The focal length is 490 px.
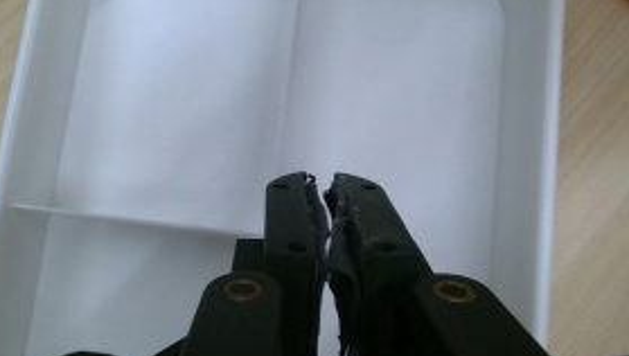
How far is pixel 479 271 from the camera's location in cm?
16.5

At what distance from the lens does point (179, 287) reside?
0.158 meters

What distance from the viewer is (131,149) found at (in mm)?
164

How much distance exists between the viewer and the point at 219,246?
16.1 cm

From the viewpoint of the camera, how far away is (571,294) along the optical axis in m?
0.166

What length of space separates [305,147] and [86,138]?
76 millimetres

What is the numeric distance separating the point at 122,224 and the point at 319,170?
69 millimetres

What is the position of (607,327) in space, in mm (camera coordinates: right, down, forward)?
(95, 49, 165)

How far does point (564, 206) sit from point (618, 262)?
2.5 cm

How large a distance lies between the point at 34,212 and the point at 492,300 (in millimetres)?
139

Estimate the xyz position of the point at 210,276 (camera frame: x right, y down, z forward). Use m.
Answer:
(-0.035, 0.033, 0.160)

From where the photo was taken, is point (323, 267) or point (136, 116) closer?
point (323, 267)

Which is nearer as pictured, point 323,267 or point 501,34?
point 323,267

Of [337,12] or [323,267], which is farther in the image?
[337,12]

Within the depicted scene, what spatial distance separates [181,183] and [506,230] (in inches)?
4.22

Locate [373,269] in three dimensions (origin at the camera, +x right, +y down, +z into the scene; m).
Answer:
(0.009, 0.015, 0.080)

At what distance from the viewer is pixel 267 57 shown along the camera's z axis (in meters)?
0.172

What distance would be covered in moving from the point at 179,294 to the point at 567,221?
132mm

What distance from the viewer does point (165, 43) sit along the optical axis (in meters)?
0.171

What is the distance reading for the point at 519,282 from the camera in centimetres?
14.8

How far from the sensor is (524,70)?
16.3 cm
